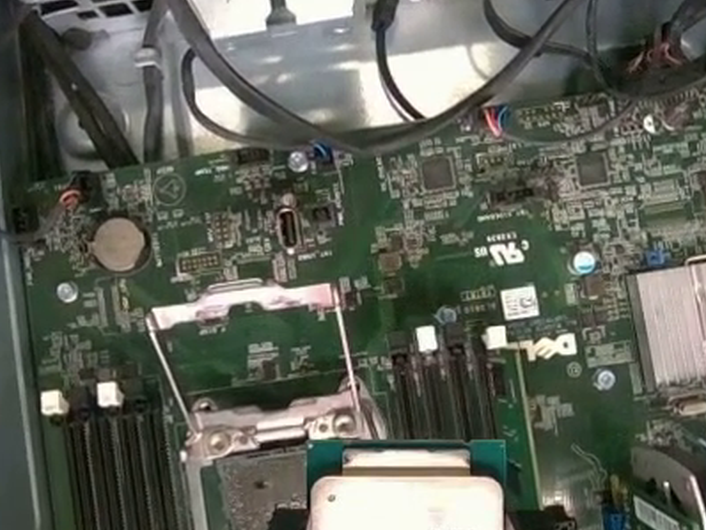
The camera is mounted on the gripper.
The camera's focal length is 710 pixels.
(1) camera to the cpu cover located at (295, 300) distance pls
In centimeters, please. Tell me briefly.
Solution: 26.6 cm from the camera.
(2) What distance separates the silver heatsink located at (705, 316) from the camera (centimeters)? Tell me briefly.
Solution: 25.1 cm, roughly.
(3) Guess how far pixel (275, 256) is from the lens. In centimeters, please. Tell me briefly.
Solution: Depth: 26.8 cm.
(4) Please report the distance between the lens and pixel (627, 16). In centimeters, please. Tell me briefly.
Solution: The depth is 27.5 cm.
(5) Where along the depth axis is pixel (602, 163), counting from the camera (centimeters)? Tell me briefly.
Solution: Close to 26.5 cm.
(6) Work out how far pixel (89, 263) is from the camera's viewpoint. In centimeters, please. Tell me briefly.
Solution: I'd say 27.0 cm.
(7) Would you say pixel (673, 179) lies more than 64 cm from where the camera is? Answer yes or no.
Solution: No.
